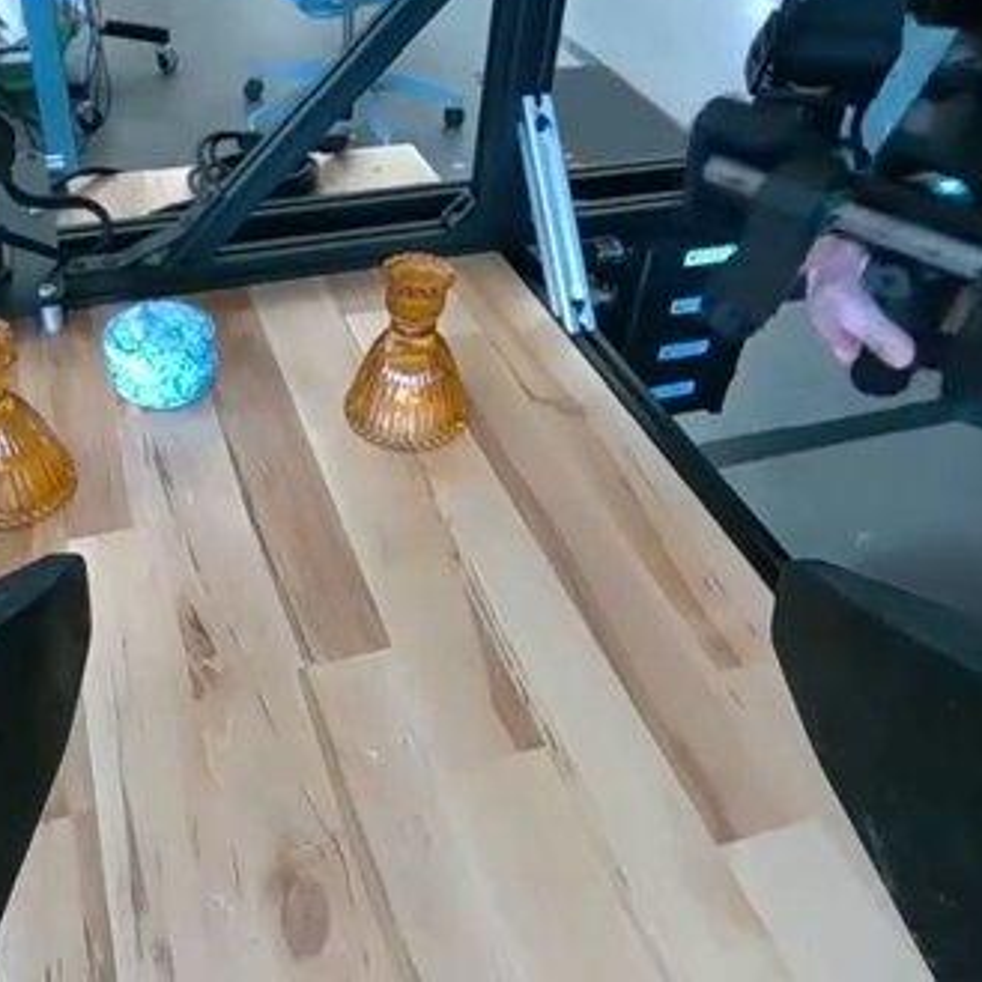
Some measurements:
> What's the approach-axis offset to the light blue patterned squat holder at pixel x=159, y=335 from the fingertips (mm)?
427 mm ahead.
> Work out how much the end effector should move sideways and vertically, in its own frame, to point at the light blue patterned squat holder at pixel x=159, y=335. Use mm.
Shift 117 mm to the left and 66 mm down.
